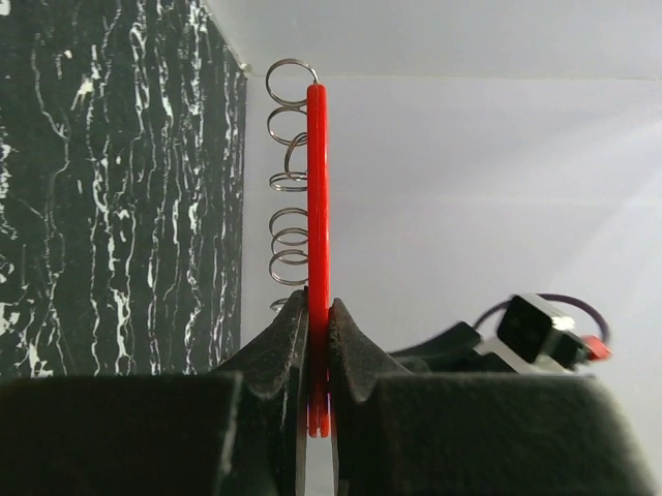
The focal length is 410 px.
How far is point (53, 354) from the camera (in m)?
0.280
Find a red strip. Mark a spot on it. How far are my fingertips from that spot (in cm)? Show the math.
Where the fingertips would meet: at (318, 302), depth ~ 14.9 cm
Red strip: at (318, 133), depth ~ 12.1 cm
Forward = object depth - fingertip depth = 12.1 - 14.9 = -2.8 cm
Right of the fingertips ~ 0.0 cm
Down from the fingertips ~ -5.4 cm
Total distance = sqrt(forward**2 + right**2 + down**2) = sqrt((-2.8)**2 + 0.0**2 + (-5.4)**2) = 6.1 cm
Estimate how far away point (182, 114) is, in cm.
48.8
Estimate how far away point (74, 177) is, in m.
0.300
